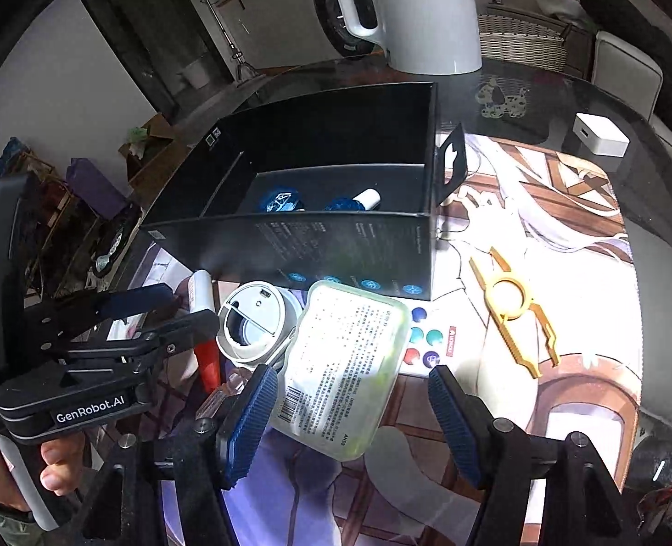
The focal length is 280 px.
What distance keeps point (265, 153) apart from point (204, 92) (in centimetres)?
290.4

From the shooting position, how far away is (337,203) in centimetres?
16.7

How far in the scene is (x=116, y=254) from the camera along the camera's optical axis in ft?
2.01

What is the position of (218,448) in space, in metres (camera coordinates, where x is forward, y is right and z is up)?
(0.063, -0.034, -0.048)

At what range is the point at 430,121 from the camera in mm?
116

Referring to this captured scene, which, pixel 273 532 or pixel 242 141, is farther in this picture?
pixel 242 141

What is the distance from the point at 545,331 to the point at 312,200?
0.18 metres

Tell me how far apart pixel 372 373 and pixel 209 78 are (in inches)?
142.92

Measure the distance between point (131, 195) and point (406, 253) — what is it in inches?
72.94

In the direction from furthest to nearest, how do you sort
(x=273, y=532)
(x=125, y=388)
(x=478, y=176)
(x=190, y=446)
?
1. (x=478, y=176)
2. (x=273, y=532)
3. (x=125, y=388)
4. (x=190, y=446)

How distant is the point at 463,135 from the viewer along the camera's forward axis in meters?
0.12

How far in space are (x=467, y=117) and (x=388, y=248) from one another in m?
0.21

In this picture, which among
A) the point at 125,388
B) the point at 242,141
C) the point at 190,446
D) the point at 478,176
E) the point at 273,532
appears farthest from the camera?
the point at 242,141

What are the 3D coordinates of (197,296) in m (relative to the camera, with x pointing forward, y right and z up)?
(0.176, -0.095, -0.014)

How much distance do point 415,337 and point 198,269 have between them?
0.16 metres

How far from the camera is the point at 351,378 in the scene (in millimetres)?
116

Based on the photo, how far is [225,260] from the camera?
0.17 m

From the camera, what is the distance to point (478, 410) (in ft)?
0.24

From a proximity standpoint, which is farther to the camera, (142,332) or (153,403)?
(142,332)

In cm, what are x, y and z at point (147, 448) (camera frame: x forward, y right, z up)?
(6.0, -6.0, -5.2)

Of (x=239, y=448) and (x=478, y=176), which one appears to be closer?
(x=239, y=448)

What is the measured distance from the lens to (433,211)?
0.322ft

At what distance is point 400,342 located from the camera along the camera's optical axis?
0.392 feet
